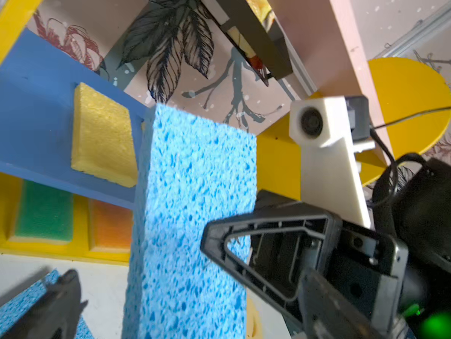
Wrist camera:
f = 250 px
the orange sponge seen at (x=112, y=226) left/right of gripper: left
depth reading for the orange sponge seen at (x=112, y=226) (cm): 39.5
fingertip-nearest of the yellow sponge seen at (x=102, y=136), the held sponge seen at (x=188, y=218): held sponge
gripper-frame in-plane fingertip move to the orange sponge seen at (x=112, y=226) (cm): 11.5 left and 20.9 down
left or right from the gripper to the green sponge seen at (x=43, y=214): left
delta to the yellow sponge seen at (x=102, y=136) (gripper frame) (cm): 9.5 left, 4.6 down and 20.0 forward
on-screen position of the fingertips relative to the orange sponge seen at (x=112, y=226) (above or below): below
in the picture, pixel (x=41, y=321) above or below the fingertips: below
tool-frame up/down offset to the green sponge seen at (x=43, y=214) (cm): 14.3 down
